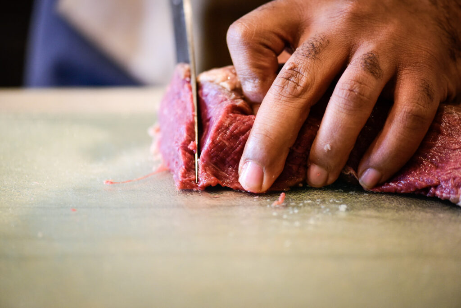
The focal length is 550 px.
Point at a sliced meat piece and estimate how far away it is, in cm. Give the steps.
Pixel: (178, 129)
Edge pixels: (176, 66), (180, 188)
Span in pixels = √((180 − 176)² + (188 − 66)²) = 122 px
Real span ≈ 7.0 cm
Depth = focal length × real span / span in pixels = 550 × 7.0 / 122 = 31.6 cm
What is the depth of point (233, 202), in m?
0.270
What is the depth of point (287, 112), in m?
0.269
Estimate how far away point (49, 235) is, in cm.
24.2
